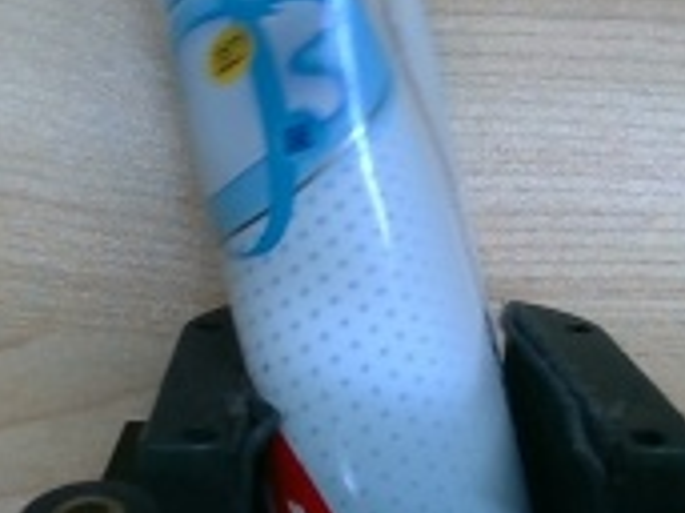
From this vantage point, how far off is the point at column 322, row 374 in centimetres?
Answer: 7.9
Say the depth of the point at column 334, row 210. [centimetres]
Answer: 8.1
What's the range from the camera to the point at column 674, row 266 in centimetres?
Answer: 12.7
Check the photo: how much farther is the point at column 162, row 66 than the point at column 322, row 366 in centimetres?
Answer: 4.4
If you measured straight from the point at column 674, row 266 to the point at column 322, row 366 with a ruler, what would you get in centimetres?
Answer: 7.0
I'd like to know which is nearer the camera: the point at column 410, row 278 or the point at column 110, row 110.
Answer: point at column 410, row 278
